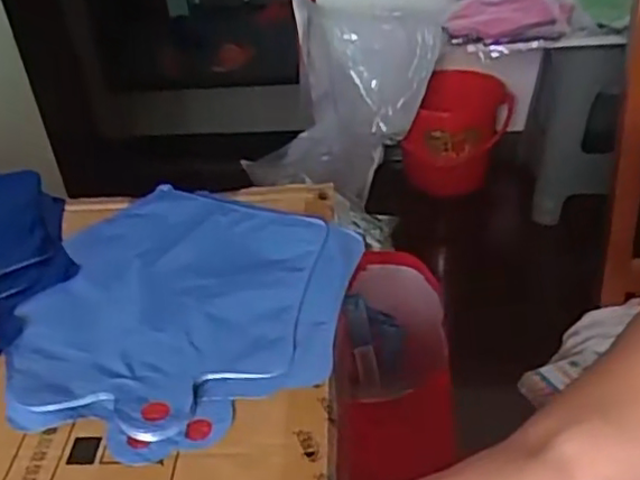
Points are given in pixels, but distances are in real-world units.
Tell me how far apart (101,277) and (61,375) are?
100 mm

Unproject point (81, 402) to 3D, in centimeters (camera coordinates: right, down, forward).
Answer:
(-13.9, 9.4, 40.2)

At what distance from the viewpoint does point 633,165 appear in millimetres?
910

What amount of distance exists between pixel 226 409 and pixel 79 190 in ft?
6.856

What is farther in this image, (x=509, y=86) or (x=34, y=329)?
(x=509, y=86)

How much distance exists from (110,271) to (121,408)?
14.7 centimetres

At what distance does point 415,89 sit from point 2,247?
1.610m

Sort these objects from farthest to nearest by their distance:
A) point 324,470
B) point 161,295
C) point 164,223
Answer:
point 164,223 → point 161,295 → point 324,470

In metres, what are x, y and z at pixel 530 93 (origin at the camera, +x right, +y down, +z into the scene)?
(0.698, -0.484, 2.329)

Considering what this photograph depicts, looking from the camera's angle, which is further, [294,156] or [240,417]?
[294,156]

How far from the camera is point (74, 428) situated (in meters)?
0.388

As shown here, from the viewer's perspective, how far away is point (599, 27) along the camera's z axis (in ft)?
6.138

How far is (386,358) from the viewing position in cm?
84.5

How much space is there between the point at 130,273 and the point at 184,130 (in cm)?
247.3

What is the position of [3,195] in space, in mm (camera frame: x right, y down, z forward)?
(-286, -40, 632)

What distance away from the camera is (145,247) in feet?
1.760

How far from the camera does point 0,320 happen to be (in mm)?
468

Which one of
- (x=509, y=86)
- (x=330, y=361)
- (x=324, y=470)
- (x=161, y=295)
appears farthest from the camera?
(x=509, y=86)

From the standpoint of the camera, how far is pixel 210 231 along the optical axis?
556 millimetres

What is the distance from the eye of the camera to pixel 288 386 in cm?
40.7

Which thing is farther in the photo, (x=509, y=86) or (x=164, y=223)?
(x=509, y=86)

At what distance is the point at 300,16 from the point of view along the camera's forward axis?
216.6cm

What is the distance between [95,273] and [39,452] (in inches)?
6.39
